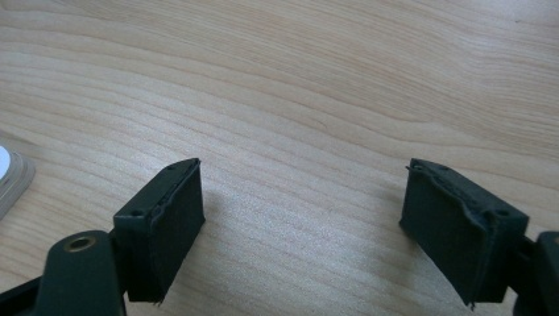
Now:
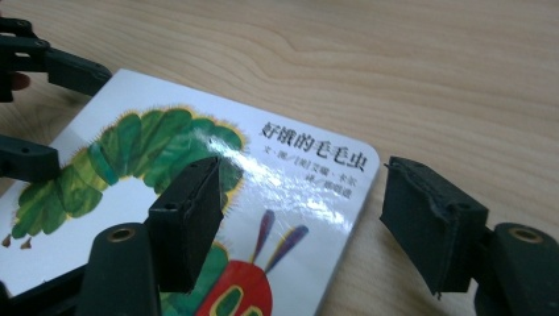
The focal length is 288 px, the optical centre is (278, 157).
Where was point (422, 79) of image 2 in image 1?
[128, 43]
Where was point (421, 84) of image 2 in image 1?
[125, 49]
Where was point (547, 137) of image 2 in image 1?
[215, 96]
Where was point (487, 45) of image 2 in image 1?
[195, 12]
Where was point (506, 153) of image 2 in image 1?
[179, 112]
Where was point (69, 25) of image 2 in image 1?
out of view
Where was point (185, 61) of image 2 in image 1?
out of view
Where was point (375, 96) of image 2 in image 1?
[76, 61]
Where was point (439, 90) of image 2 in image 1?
[140, 54]
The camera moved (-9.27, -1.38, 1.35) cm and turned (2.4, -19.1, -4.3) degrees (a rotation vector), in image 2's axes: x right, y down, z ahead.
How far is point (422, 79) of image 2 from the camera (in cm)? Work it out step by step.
Same point in image 1: (128, 43)
Lens distortion: small
Corrected for the turn = (128, 43) rotated by (-2.4, 19.1, 4.3) degrees = (244, 61)
Parallax in x = 244 - 422 = -178 px
Pixels from centre = 244 - 278 = -34 px
Depth = (focal length * move right - pixels from centre * move ahead) / parallax = (288 * (-9.27) - (-34) * 1.35) / (-178) = (-2669.76 - (-45.9)) / (-178) = -2623.86 / (-178) = 14.7 cm
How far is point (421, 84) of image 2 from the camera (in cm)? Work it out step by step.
Same point in image 1: (125, 49)
Lens distortion: small
Corrected for the turn = (125, 49) rotated by (-2.4, 19.1, 4.3) degrees = (241, 66)
Parallax in x = 241 - 421 = -180 px
Pixels from centre = 241 - 278 = -37 px
Depth = (focal length * move right - pixels from centre * move ahead) / parallax = (288 * (-9.27) - (-37) * 1.35) / (-180) = (-2669.76 - (-49.95)) / (-180) = -2619.81 / (-180) = 14.6 cm
